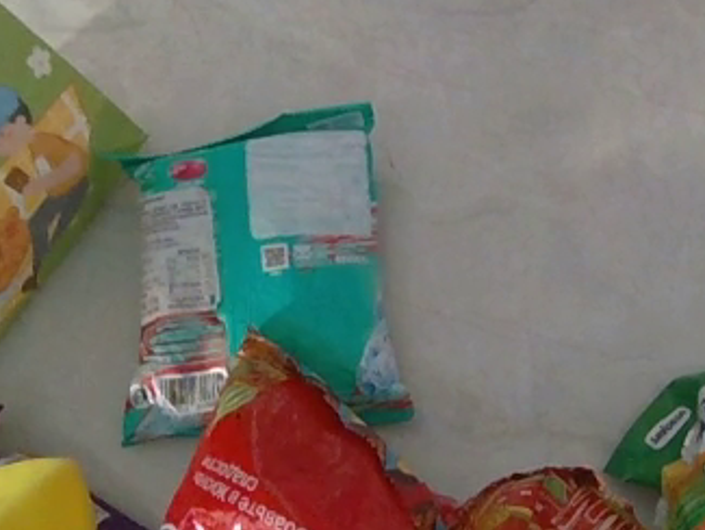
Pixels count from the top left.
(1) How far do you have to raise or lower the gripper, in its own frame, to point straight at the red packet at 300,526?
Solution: In the gripper's own frame, the vertical correction needed to align with the red packet at 300,526 is 14.3 cm down.
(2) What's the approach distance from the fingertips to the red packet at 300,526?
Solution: The forward distance from the fingertips along the gripper's pointing direction to the red packet at 300,526 is 12.4 cm.
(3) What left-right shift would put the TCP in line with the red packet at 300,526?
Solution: The lateral shift required before the jaws line up with the red packet at 300,526 is 4.6 cm to the left.
